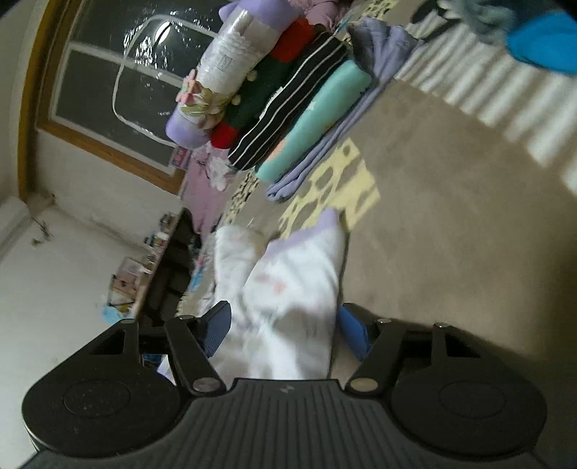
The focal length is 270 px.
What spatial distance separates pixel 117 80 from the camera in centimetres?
134.9

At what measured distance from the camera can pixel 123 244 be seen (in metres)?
2.199

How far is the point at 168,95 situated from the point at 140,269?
4.323ft

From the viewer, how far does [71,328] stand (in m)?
1.425

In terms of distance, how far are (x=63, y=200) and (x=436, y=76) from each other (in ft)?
9.406

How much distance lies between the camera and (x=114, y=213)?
2.046 metres

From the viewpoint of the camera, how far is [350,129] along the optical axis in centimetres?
27.1

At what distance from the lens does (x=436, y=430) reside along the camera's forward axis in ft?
0.123

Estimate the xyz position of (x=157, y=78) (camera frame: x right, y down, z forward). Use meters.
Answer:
(-0.840, -1.084, 1.375)

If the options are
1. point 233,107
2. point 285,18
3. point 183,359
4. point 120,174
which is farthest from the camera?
point 120,174

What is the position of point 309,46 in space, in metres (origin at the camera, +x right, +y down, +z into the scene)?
(0.026, -0.202, 0.220)

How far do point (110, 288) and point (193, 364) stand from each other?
2.150 metres

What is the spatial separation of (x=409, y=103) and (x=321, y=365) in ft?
0.681

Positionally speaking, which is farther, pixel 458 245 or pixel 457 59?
pixel 457 59

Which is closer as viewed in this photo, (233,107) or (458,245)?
(458,245)

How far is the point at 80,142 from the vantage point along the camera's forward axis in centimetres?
159.4

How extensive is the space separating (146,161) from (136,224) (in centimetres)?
63.4

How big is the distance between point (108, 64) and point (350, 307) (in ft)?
7.010

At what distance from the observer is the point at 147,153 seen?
68.67 inches

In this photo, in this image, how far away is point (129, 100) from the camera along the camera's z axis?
145.6 cm

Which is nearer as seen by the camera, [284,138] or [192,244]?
[284,138]

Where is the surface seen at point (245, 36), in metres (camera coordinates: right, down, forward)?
(-0.038, -0.199, 0.199)

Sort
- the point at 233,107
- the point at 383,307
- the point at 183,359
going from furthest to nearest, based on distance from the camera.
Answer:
the point at 233,107 > the point at 383,307 > the point at 183,359
